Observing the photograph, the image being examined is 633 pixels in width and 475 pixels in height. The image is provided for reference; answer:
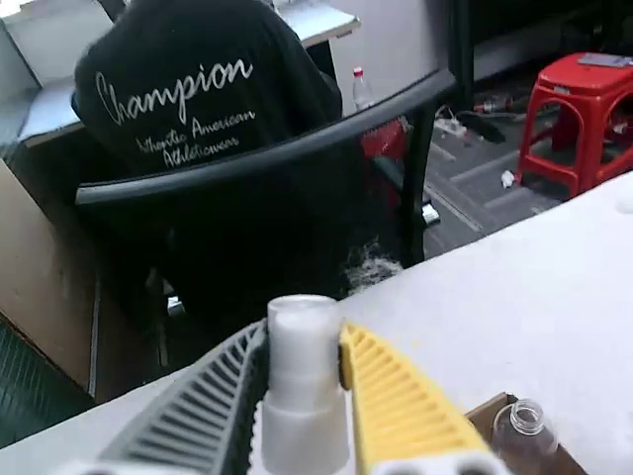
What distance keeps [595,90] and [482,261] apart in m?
1.087

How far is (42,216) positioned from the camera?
51.83 inches

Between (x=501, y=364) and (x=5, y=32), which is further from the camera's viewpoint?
(x=5, y=32)

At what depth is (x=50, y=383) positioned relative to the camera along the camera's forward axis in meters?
0.996

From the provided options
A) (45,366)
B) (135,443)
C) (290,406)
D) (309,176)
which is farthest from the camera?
(45,366)

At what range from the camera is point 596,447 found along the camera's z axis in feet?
1.185

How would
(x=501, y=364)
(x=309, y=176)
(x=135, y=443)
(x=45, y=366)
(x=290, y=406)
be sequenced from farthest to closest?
(x=45, y=366) > (x=309, y=176) > (x=501, y=364) > (x=290, y=406) > (x=135, y=443)

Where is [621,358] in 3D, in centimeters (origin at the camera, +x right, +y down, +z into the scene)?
(28.0, 10.9, 41.0)

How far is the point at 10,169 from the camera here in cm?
122.7

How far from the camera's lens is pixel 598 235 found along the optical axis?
0.521m

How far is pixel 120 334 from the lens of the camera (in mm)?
1494

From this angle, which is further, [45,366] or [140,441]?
[45,366]

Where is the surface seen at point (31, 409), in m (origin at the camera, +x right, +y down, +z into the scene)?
(-0.578, 0.343, 0.902)

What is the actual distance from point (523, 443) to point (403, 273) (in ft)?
0.879

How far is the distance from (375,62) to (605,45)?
937 millimetres

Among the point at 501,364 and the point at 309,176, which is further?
the point at 309,176

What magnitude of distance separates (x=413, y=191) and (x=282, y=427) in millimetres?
655

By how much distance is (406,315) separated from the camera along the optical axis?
499mm

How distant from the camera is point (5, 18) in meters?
1.622

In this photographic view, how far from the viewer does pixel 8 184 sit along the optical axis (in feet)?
3.928

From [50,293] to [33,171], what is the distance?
1.379ft

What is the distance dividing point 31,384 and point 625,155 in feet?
5.802

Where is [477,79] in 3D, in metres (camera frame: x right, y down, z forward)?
(0.785, -0.783, 2.197)
